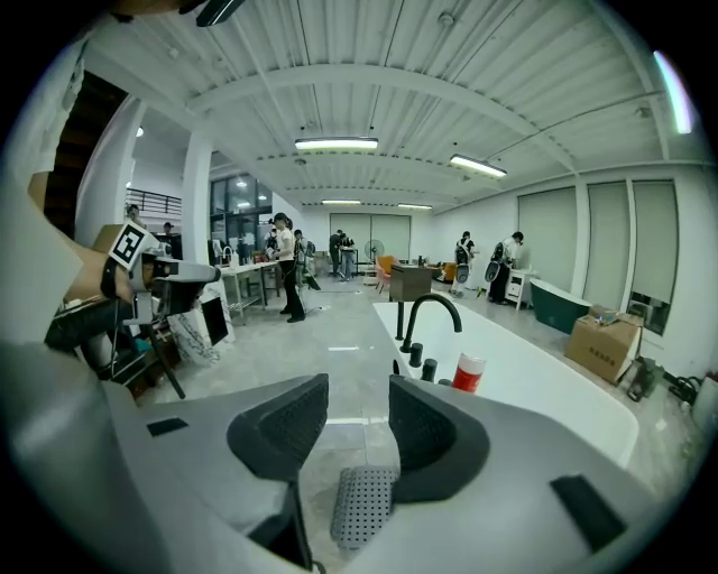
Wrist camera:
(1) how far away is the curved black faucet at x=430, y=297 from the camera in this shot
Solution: 0.56 m
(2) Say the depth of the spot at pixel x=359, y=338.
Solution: 1.95 m
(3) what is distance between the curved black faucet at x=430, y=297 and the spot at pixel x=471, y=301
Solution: 3.84 m
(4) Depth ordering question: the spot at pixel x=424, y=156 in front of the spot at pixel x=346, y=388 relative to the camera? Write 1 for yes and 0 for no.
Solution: 0
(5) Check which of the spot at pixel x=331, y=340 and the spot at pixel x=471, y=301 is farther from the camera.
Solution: The spot at pixel x=471, y=301
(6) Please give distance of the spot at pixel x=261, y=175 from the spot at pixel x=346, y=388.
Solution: 4.40 m
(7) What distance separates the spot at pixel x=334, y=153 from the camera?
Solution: 2.75 m
